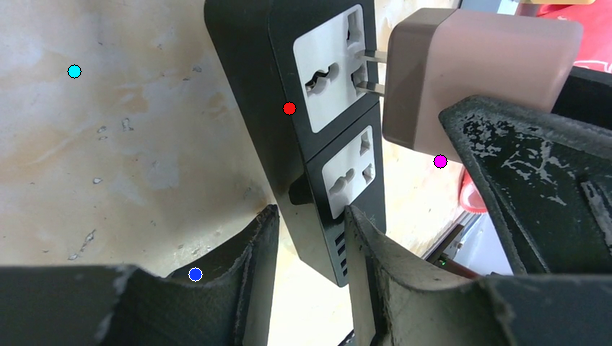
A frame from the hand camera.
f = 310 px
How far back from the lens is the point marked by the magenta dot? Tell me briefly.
Estimated at 32.3 centimetres.
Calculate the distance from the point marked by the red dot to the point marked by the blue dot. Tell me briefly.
roughly 5.7 centimetres
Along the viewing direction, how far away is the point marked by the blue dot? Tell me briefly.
About 7.2 centimetres from the camera.
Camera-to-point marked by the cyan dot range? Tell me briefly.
8.0 centimetres from the camera.
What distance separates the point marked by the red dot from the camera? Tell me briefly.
That's 10.2 centimetres.
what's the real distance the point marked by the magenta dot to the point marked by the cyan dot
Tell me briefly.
The distance is about 31.2 centimetres.
